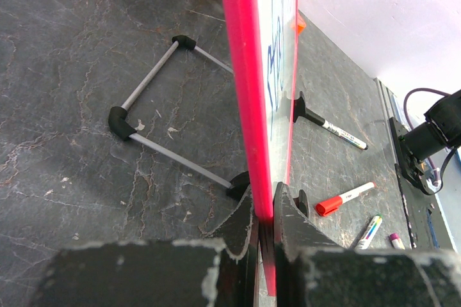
how far is the hand from the marker @ (326, 207) at the finger tips
5.8 inches.

